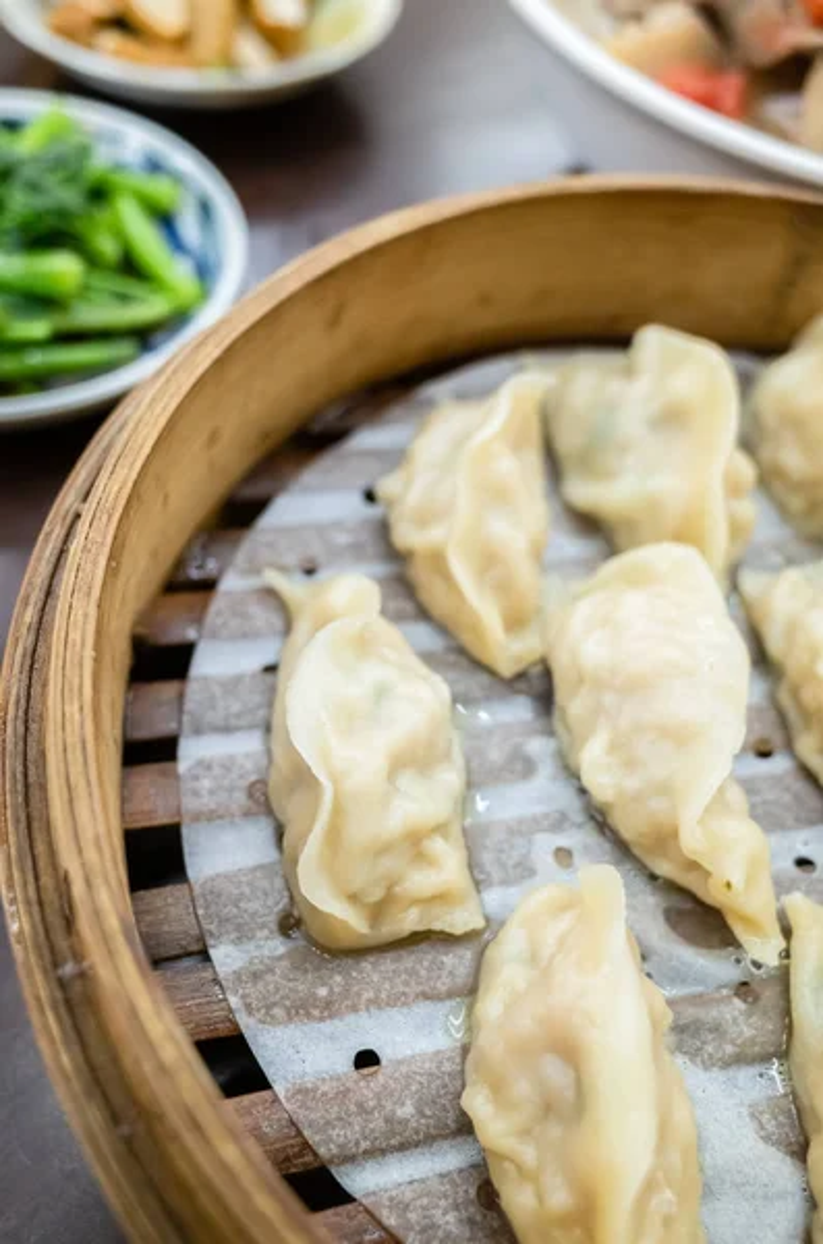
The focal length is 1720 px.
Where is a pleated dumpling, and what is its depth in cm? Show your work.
Pixel: (664, 726)
Endpoints: (610, 560), (759, 958)
Apparent size = √((759 - 610)² + (958 - 560)²) = 425 px
True size ≈ 7.5 cm
Depth = focal length · true size / apparent size = 1720 · 7.5 / 425 = 30.4 cm
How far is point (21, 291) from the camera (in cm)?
36.3
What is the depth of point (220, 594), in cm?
31.7
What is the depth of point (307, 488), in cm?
33.5
